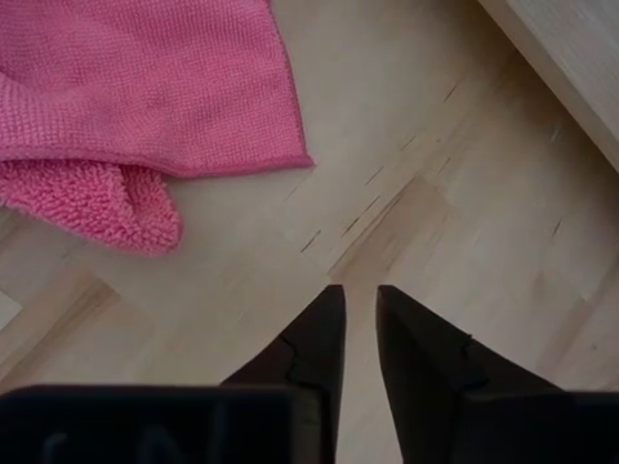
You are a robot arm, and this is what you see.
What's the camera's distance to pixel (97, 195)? The depth is 14.3 centimeters.
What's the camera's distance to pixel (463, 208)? The depth is 22.1 centimeters.
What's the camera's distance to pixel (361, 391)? The depth is 20.0 centimeters.
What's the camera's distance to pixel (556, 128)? The depth is 24.1 centimeters.
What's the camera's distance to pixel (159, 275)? The depth is 17.9 centimeters.
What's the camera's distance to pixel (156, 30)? The depth is 17.9 centimeters.
